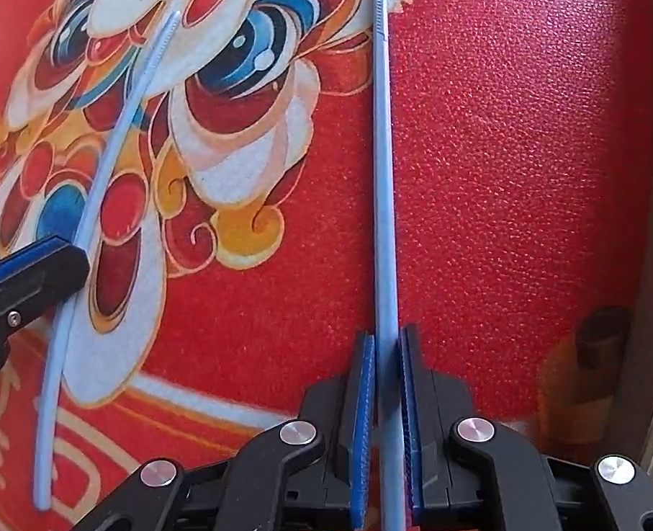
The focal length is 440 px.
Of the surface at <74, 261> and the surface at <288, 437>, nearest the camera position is the surface at <288, 437>.
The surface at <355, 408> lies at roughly 4 inches from the camera.
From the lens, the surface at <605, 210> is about 5 inches away.
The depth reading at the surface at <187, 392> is 6 inches.
